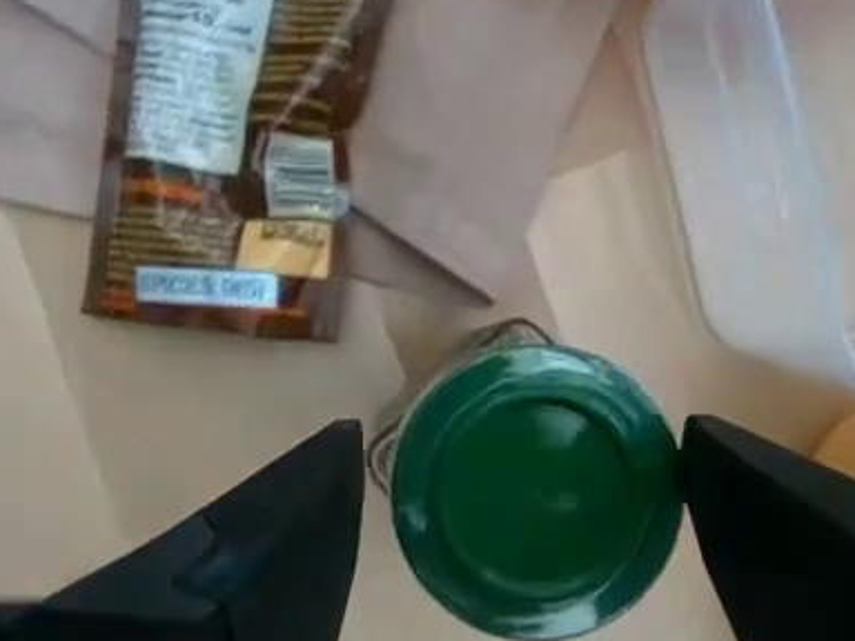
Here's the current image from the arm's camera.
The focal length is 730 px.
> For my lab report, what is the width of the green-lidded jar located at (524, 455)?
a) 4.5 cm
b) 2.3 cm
a
